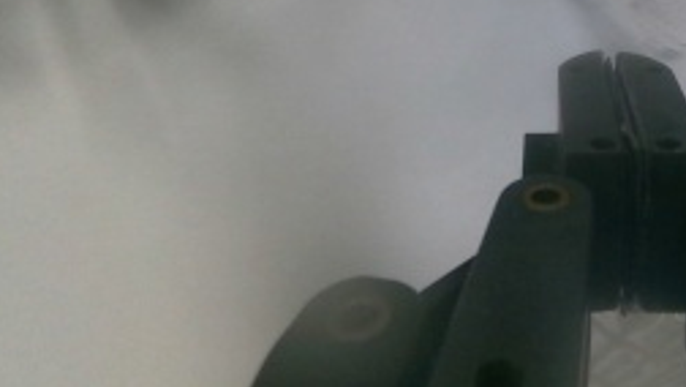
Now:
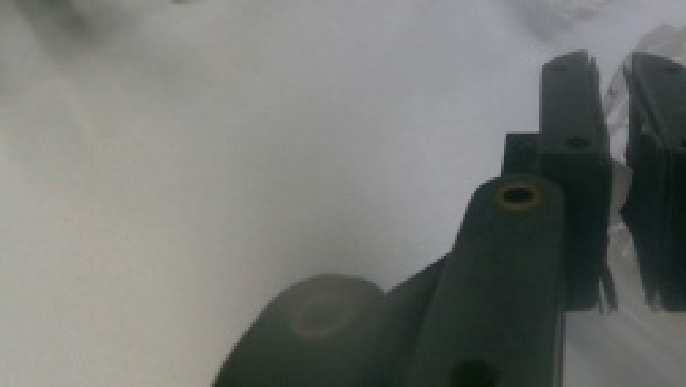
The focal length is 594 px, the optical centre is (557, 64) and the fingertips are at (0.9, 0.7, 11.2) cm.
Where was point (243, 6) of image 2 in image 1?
out of view
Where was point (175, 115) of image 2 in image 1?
[246, 102]
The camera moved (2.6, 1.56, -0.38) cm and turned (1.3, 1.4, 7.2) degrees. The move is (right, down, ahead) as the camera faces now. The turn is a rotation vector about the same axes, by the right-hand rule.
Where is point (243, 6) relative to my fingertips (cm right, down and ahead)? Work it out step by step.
In image 1: out of view, so can't triangulate
Depth by eye ≈ 27.5 cm
Right of the camera = (x − centre x) × depth ÷ focal length = (243 − 557) × 27.5 ÷ 594 = -14.5 cm
Down from the camera = (y − centre y) × depth ÷ focal length = (6 − 64) × 27.5 ÷ 594 = -2.7 cm
From the fingertips = (right, down, depth) − fingertips = (-14.5, -2.7, 27.5) − (0.9, 0.7, 11.2) = (-15.4, -3.4, 16.3) cm
Would closing now pinch that exact spot? no
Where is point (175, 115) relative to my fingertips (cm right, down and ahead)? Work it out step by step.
In image 1: (246, 102)
Lens distortion: small
Corrected for the turn = (246, 102) rotated by (-1.3, -1.4, -7.2) degrees = (235, 156)
Disparity in x = 235 − 175 = 60 px
Pixels from centre = 235 − 557 = -322 px
Depth = (focal length × move right − pixels from centre × move ahead) ÷ disparity = (594 × 2.6 − (-322) × (-0.38)) ÷ 60 = (1544.4 − 122.36) ÷ 60 = 1422.04 ÷ 60 = 23.7 cm
Right of the camera ≈ -15.4 cm
Down from the camera ≈ 2.1 cm
From the fingertips = (right, down, depth) − fingertips = (-15.4, 2.1, 23.7) − (0.9, 0.7, 11.2) = (-16.3, 1.4, 12.5) cm
Would closing now pinch that exact spot? no
